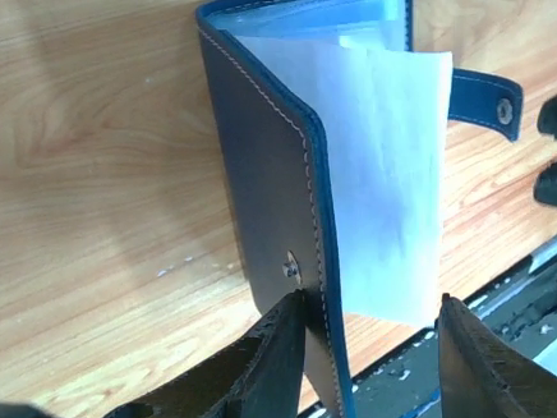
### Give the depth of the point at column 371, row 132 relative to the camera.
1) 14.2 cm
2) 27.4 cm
1

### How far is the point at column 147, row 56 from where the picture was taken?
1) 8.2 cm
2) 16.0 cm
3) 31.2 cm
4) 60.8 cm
2

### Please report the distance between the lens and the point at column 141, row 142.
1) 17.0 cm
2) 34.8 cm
1

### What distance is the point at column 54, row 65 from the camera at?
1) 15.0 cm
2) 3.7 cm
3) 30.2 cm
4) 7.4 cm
1

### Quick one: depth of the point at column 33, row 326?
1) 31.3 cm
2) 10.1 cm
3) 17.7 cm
3

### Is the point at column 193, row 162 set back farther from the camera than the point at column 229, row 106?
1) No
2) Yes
2

